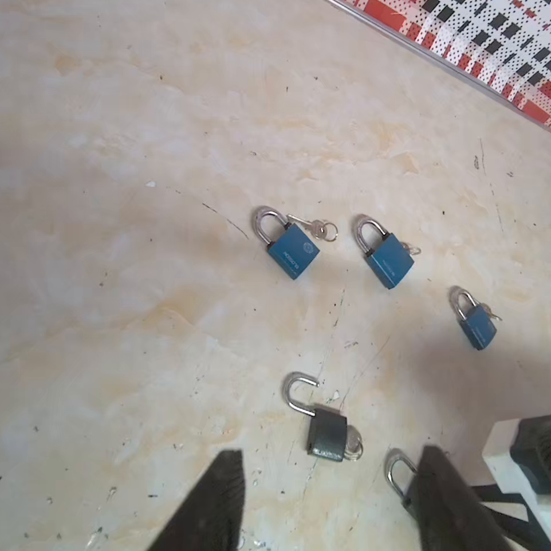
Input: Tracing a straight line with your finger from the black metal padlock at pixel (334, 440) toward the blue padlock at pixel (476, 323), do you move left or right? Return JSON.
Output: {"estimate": "right"}
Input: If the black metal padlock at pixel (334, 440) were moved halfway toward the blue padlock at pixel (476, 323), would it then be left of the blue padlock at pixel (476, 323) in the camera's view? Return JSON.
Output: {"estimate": "yes"}
